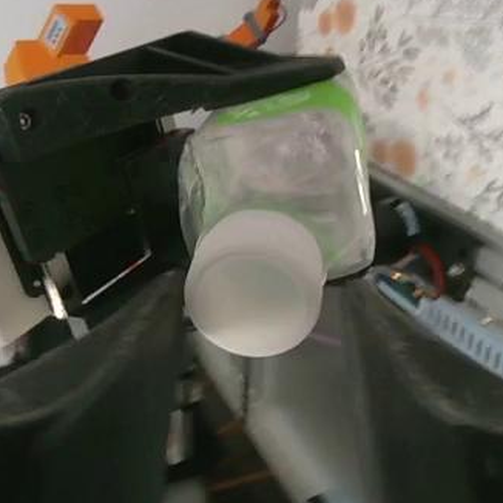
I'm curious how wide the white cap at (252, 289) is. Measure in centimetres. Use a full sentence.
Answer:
The physical width of the white cap at (252, 289) comes out to 3.0 centimetres.
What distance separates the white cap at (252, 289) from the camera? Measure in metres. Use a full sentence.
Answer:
Measured from the camera, the white cap at (252, 289) is 0.135 metres away.
